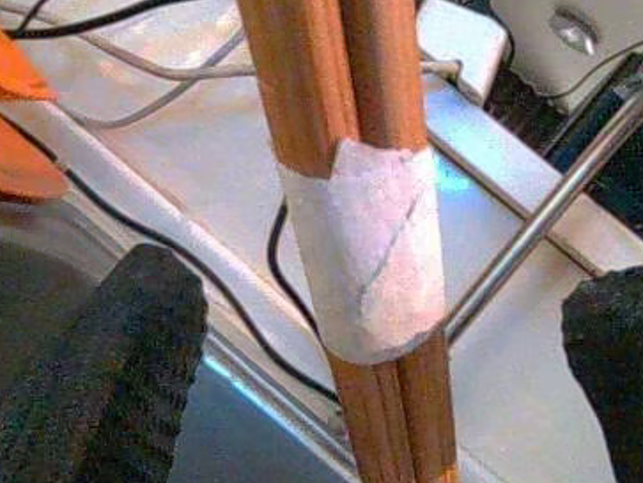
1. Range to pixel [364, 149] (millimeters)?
About 62 millimeters.
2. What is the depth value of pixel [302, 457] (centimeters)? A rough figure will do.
I'd say 43 centimeters.
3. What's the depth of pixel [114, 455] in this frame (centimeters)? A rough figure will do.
7 centimeters from the camera.
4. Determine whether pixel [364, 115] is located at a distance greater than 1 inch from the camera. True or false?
True.
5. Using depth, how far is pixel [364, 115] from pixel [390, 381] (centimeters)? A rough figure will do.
Just about 4 centimeters.
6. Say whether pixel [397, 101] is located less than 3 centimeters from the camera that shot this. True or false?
False.
